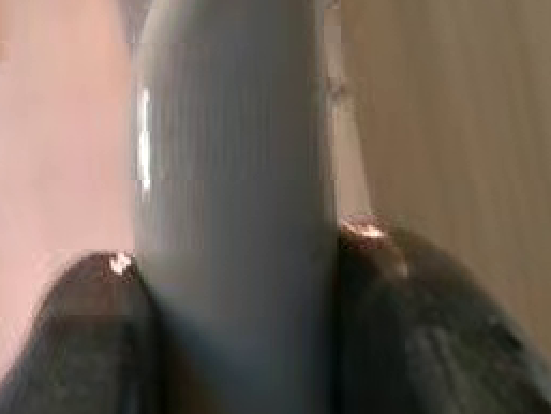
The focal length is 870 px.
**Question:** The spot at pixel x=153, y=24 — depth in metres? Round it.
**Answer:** 0.08

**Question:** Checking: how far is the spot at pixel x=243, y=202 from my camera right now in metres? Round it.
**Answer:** 0.08

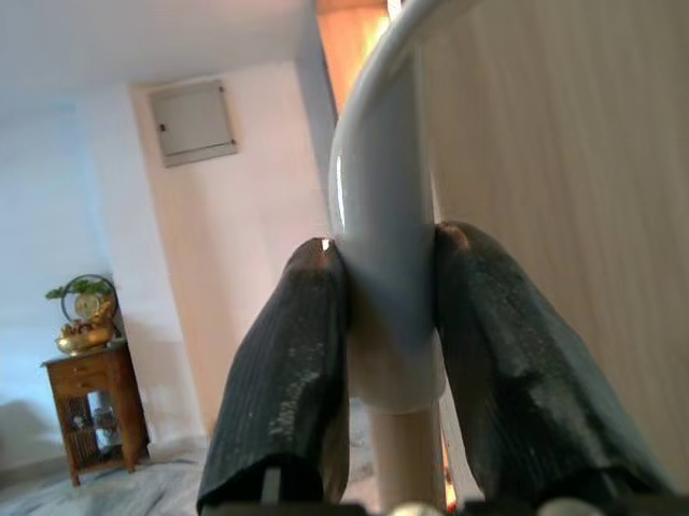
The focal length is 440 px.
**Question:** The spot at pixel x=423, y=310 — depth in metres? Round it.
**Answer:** 0.09

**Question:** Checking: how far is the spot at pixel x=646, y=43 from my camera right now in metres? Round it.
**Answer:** 0.73

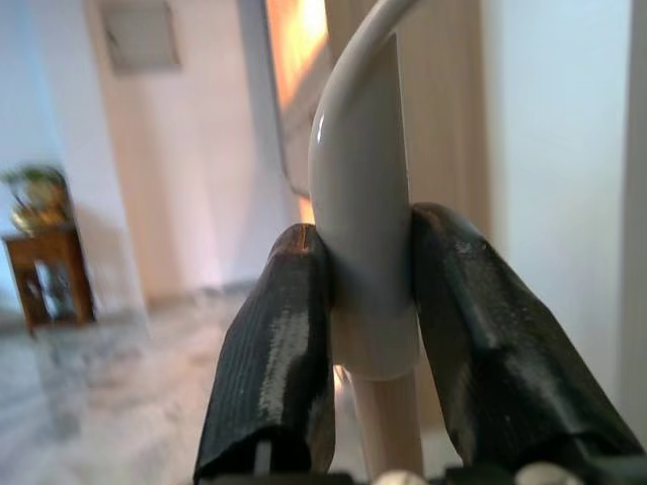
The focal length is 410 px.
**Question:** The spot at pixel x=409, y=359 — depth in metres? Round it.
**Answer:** 0.10

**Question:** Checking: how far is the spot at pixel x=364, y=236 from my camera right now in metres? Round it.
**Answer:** 0.08

